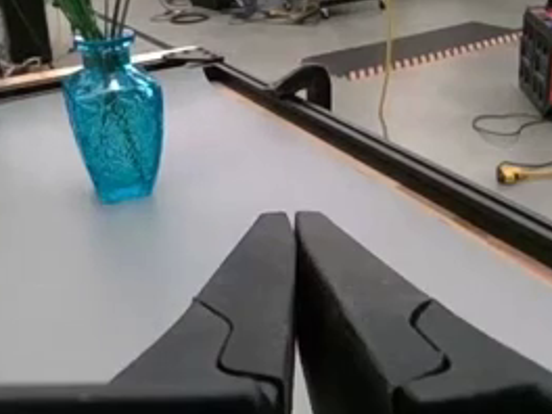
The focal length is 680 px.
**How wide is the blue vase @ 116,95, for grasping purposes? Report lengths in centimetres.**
About 7.1 cm.

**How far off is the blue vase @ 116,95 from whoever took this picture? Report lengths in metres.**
About 0.519 m.

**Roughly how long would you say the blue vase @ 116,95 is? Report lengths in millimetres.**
About 127 mm.

